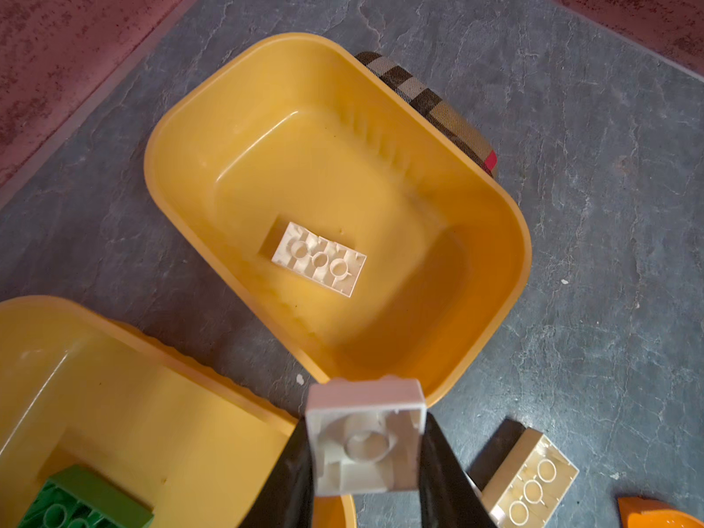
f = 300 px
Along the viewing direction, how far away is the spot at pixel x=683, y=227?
10.3 inches

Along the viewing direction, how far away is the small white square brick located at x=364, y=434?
3.2 inches

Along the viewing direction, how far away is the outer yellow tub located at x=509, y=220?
7.7 inches

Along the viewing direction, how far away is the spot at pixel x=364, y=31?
11.9 inches

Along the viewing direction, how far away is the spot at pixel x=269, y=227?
9.8 inches

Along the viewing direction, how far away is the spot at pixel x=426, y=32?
11.9 inches

